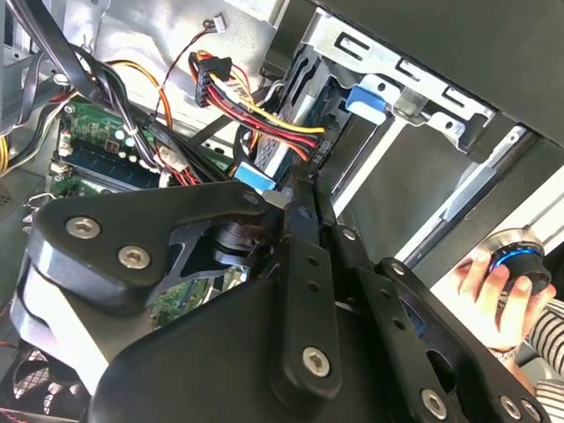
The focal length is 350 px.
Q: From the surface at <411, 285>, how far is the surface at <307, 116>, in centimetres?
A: 8.7 centimetres
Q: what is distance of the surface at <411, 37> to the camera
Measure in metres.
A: 0.115 metres
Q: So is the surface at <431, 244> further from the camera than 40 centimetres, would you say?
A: no
